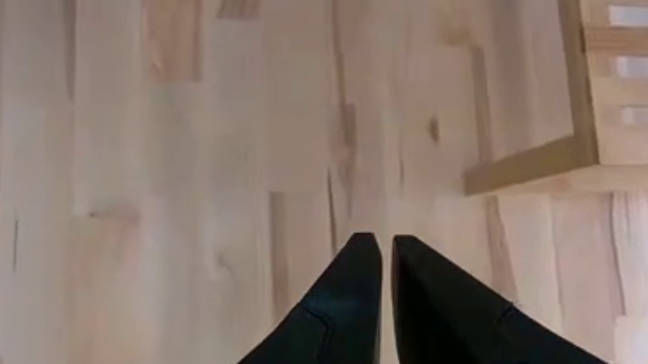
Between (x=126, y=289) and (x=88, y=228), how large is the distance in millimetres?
48

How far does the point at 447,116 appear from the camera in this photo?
0.437 metres

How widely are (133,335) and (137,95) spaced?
0.163 meters

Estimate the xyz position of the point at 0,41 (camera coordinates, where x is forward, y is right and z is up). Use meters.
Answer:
(0.391, -0.220, 0.096)

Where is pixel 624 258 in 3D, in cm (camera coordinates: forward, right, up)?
(44.5, 23.9, -6.0)

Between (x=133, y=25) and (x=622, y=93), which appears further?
(x=133, y=25)

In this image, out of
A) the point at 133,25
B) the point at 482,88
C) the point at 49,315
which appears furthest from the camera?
the point at 482,88

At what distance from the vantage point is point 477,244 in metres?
0.428

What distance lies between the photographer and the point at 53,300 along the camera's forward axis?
376 mm

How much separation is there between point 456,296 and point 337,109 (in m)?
0.353

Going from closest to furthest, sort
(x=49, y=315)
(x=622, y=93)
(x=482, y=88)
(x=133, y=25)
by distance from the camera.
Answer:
(x=622, y=93) < (x=49, y=315) < (x=133, y=25) < (x=482, y=88)

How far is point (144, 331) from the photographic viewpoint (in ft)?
1.256

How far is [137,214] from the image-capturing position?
39.1 centimetres

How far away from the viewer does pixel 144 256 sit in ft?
1.275

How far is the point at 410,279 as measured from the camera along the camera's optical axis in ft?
0.282

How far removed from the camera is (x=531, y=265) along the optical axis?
432mm

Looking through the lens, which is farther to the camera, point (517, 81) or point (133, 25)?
point (517, 81)

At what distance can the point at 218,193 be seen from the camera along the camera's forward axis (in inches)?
15.82

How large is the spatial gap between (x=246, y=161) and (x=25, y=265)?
15.8 cm

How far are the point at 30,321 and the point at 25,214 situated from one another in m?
0.069

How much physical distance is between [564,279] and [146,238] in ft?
1.021

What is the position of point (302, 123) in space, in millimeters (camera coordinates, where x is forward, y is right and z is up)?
(418, -15, 43)

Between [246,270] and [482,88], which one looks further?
[482,88]
